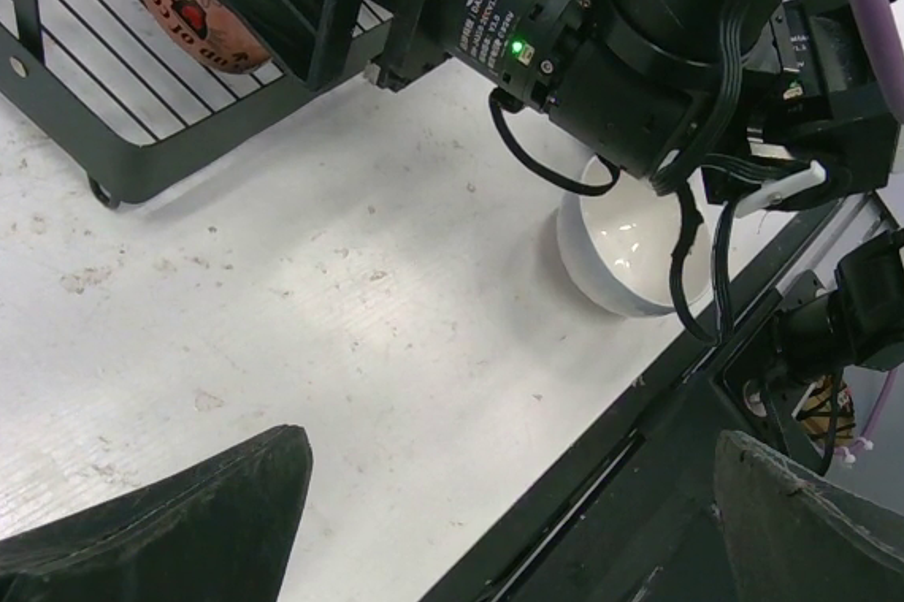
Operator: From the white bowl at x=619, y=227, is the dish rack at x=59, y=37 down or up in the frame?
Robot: up
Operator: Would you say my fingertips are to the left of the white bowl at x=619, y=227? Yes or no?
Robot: Yes.
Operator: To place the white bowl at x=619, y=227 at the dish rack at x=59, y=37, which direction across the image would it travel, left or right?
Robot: left
